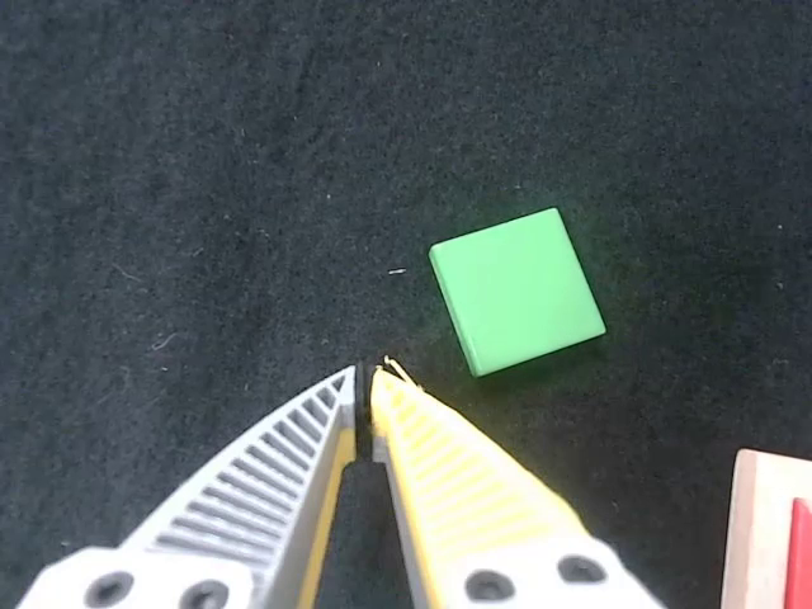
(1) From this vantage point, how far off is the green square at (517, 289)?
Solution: 5.7 inches
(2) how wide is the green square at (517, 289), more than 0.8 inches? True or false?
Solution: true
